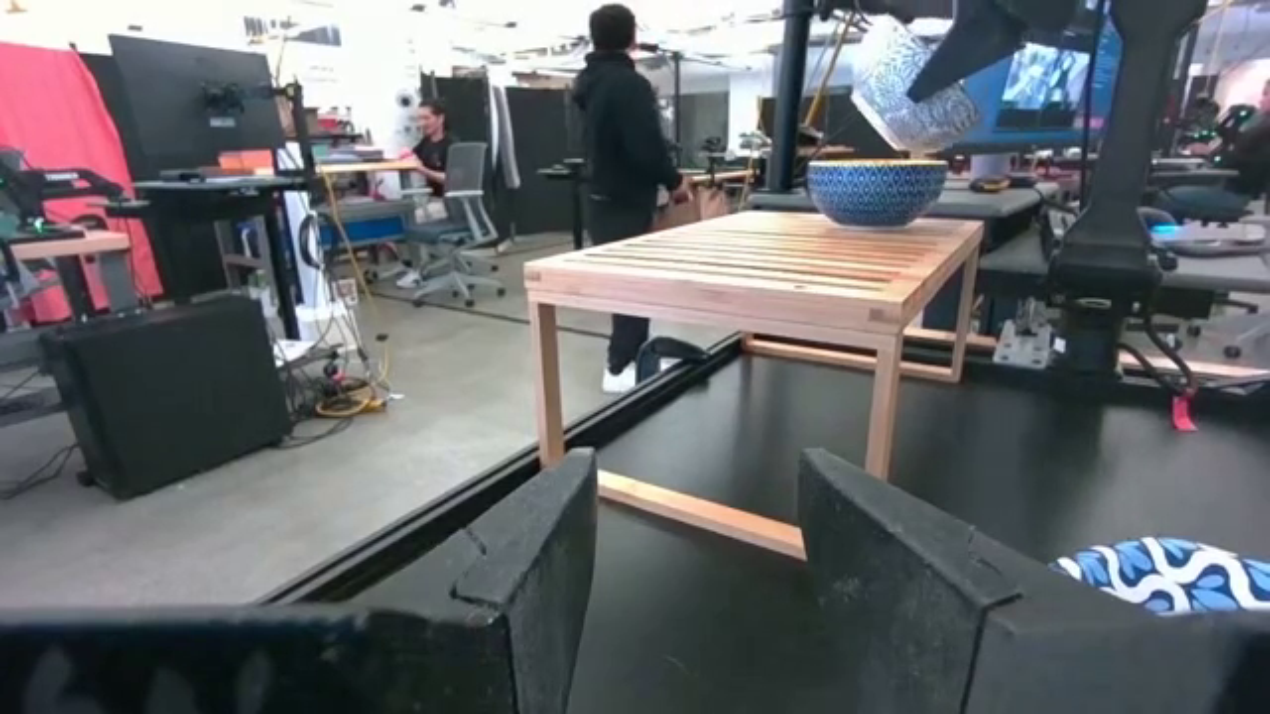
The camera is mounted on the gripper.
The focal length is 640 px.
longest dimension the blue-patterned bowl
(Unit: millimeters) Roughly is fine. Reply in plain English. At full length, the blue-patterned bowl measures close to 109 millimetres.
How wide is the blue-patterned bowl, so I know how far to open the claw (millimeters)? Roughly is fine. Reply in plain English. A grasp on the blue-patterned bowl requires a jaw opening of about 58 millimetres.
